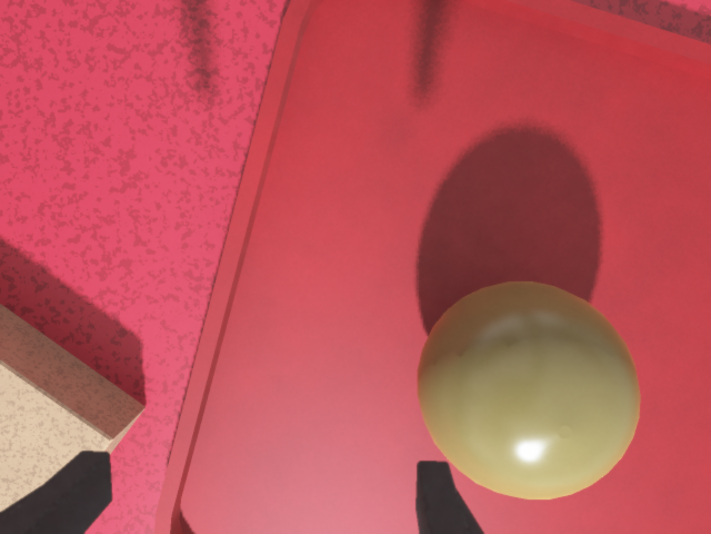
what depth is the tray near (x=429, y=214) at
A. 11.8 cm
B. 29.9 cm
C. 18.8 cm
Answer: C
Tell which is farther away: pixel (x=469, y=227) or the ball near (x=528, y=391).
A. pixel (x=469, y=227)
B. the ball near (x=528, y=391)
Answer: A
Estimate the camera's range to pixel (x=361, y=213).
A. 6.6 cm
B. 11.1 cm
C. 18.8 cm
Answer: C
Guess how far pixel (x=552, y=396) is from the lens.
A. 12.9 cm
B. 26.2 cm
Answer: A
Estimate the camera's range to pixel (x=207, y=149).
A. 18.8 cm
B. 30.2 cm
Answer: A
